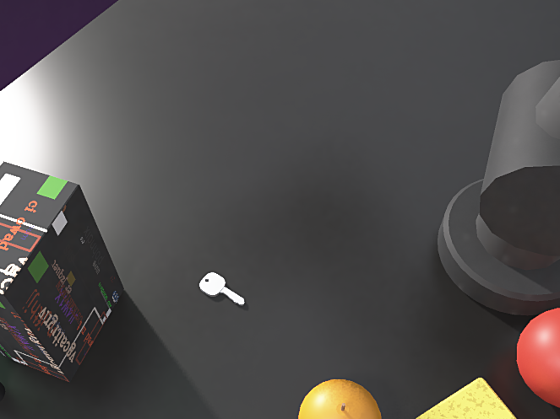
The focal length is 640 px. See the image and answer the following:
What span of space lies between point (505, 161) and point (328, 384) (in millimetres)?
211

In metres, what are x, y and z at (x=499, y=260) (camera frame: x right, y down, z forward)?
(0.193, 0.045, 0.565)

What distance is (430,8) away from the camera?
0.83 m

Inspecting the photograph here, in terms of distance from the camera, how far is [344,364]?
547mm

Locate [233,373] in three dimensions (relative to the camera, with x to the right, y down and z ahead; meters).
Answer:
(-0.040, 0.140, 0.543)

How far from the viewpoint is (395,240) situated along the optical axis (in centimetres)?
62.1

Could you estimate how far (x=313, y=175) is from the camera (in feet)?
2.19

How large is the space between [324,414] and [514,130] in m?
0.25

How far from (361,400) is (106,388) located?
218mm

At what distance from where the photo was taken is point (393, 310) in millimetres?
577

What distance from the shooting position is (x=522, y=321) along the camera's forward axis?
22.42 inches

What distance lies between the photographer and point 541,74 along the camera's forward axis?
0.50m

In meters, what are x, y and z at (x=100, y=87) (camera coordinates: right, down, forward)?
(-0.211, -0.144, 0.750)

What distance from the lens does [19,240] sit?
0.43 m

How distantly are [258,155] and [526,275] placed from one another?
0.29 meters

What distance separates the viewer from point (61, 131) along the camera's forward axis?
2.328 ft

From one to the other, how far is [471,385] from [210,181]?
0.32 metres
